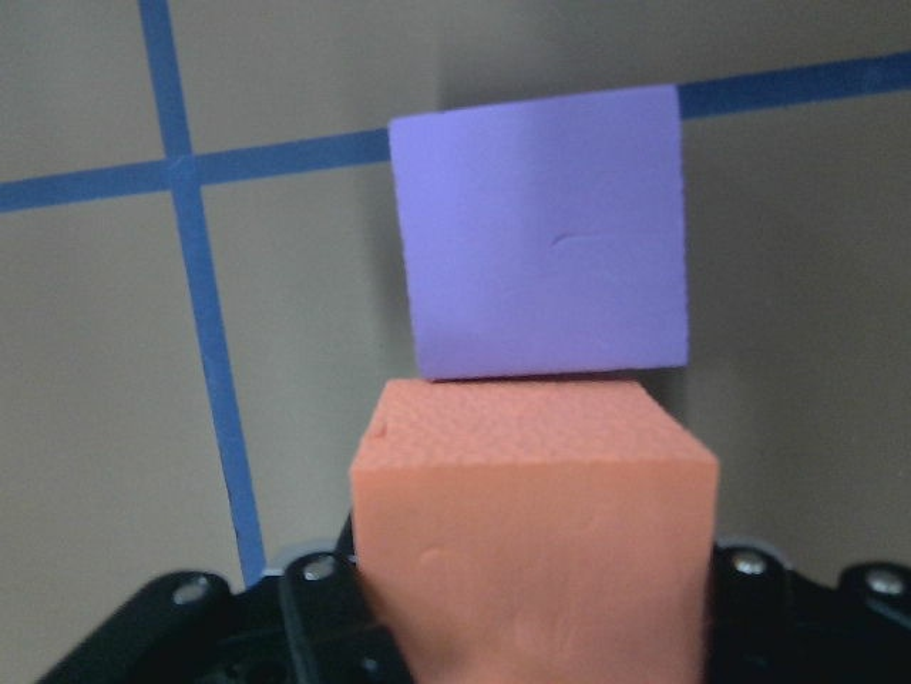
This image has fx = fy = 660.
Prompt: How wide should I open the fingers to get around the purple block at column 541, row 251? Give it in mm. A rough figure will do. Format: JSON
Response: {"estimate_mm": 59}

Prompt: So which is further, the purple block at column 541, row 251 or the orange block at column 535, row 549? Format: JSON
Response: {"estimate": "purple block"}

